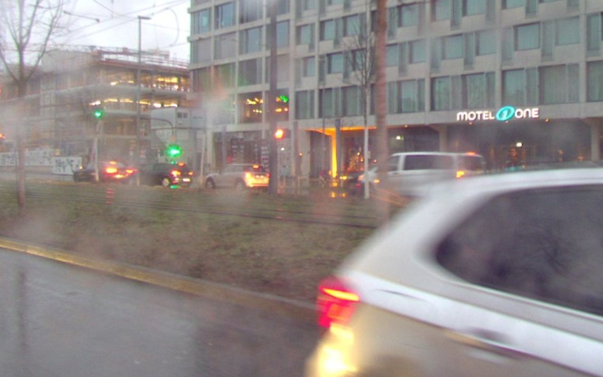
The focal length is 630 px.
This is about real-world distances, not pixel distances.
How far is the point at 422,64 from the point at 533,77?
30.0 feet

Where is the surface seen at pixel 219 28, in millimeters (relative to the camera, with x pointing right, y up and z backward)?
(-8424, 16291, -66353)

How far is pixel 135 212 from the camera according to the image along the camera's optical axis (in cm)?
1659

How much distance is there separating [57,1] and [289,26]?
45.7 m

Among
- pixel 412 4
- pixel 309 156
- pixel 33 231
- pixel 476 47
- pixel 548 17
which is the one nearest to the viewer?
pixel 412 4

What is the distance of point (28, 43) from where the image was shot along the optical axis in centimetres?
1408

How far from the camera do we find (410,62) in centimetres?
4601

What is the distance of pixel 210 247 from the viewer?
32.4 feet

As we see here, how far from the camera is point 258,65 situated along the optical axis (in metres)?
61.7

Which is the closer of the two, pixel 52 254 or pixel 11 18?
pixel 52 254

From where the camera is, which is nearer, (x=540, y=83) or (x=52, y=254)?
(x=52, y=254)

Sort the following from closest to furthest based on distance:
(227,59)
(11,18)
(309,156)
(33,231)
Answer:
1. (33,231)
2. (11,18)
3. (309,156)
4. (227,59)

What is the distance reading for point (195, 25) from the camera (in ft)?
230

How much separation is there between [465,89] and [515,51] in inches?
174

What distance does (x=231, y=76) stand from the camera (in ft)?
213

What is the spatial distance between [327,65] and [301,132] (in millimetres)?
6268

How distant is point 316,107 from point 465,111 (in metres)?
14.4

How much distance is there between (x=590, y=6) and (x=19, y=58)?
32614 mm

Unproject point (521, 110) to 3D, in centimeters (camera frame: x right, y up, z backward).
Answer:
(1409, 485, -3904)

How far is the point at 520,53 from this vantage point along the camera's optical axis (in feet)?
128

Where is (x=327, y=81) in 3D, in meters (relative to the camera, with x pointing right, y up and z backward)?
(2.25, 8.65, -51.90)

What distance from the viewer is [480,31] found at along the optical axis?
135 ft

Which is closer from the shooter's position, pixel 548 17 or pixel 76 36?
pixel 76 36
